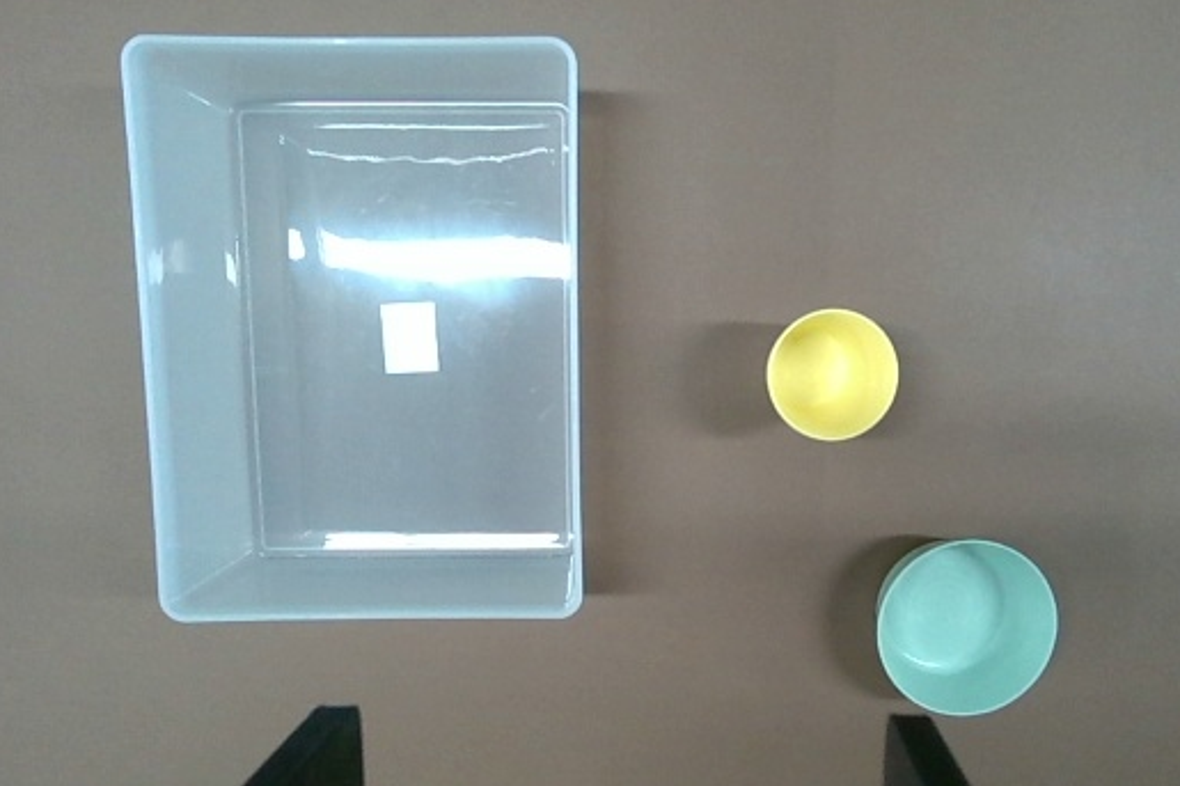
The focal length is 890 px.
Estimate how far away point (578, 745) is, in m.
0.623
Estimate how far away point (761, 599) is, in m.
0.615
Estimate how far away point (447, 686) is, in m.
0.614
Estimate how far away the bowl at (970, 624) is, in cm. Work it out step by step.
Actual size ≈ 11.8 cm
Edges: (968, 539), (968, 716)
Size in the image = 716 − 539 = 177 px
Depth = focal length × actual size / size in the image = 890 × 11.8 / 177 = 59.3 cm
